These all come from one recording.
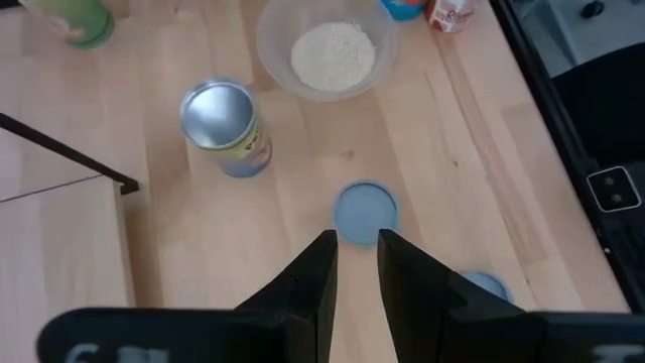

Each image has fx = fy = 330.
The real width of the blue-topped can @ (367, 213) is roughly 6.1 centimetres.
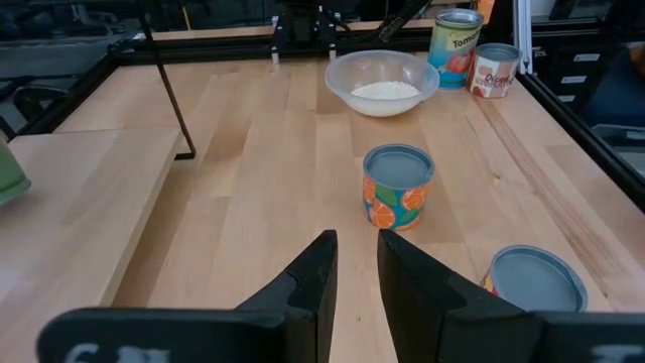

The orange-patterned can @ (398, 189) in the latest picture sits 27.7 centimetres from the camera.
